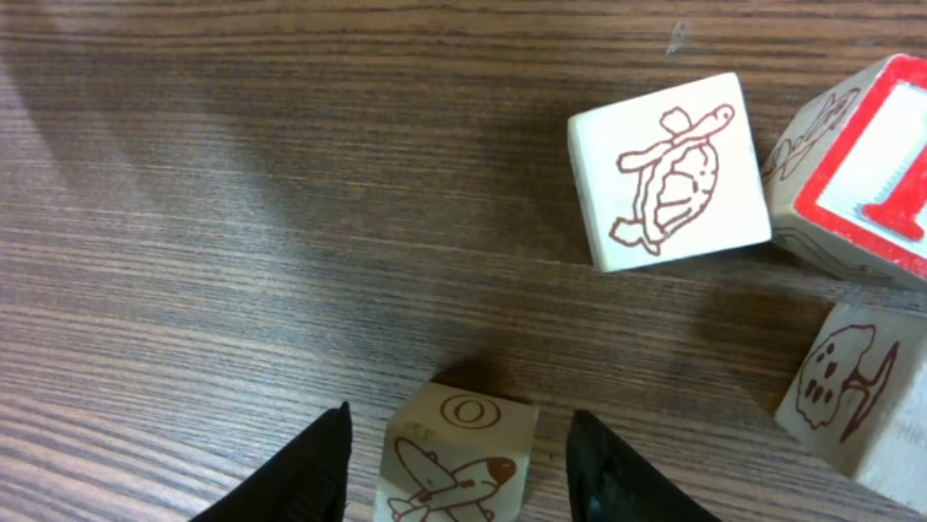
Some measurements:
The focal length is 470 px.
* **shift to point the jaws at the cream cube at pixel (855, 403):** right: 7.1 cm / up: 1.3 cm
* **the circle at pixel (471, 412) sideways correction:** right: 0.3 cm
